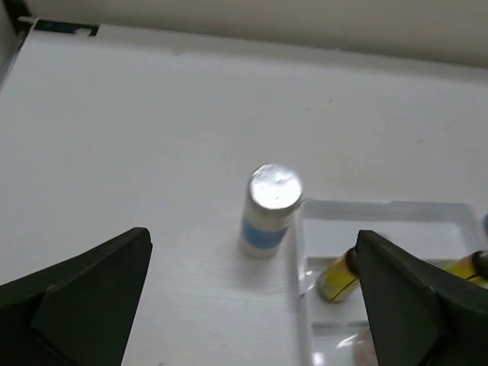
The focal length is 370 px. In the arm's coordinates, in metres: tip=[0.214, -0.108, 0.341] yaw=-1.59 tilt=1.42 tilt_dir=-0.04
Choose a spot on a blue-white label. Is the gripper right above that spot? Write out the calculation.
Blue-white label: at (260, 239)
Going straight down, the gripper lands at: (216, 354)
Gap right in the picture ~ 0.041 m
Gap up in the picture ~ 0.123 m
Picture right, in the arm's axes = (cos(yaw), sin(yaw)) = (cos(-1.59), sin(-1.59)) = (-0.019, -1.000)
Picture up, in the arm's axes = (-sin(yaw), cos(yaw)) = (1.000, -0.019)
Move = gap right * picture right + gap up * picture up = 0.041 * (-0.019, -1.000) + 0.123 * (1.000, -0.019) = (0.122, -0.043) m
Target = tip + move = (0.214, -0.108) + (0.122, -0.043) = (0.336, -0.151) m
Length of the move = sqrt(0.122**2 + (-0.043)**2) = 0.129 m
Lined up (within 0.02 m)? 0.129 >= 0.02, so no
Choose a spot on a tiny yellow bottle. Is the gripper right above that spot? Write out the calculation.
Tiny yellow bottle: at (482, 267)
Going straight down, the gripper lands at: (216, 354)
Gap right in the picture ~ 0.282 m
Gap up in the picture ~ 0.079 m
Picture right, in the arm's axes = (cos(yaw), sin(yaw)) = (cos(-1.59), sin(-1.59)) = (-0.019, -1.000)
Picture up, in the arm's axes = (-sin(yaw), cos(yaw)) = (1.000, -0.019)
Move = gap right * picture right + gap up * picture up = 0.282 * (-0.019, -1.000) + 0.079 * (1.000, -0.019) = (0.074, -0.284) m
Target = tip + move = (0.214, -0.108) + (0.074, -0.284) = (0.288, -0.392) m
Length of the move = sqrt(0.074**2 + (-0.284)**2) = 0.293 m
Lined up (within 0.02 m)? 0.293 >= 0.02, so no
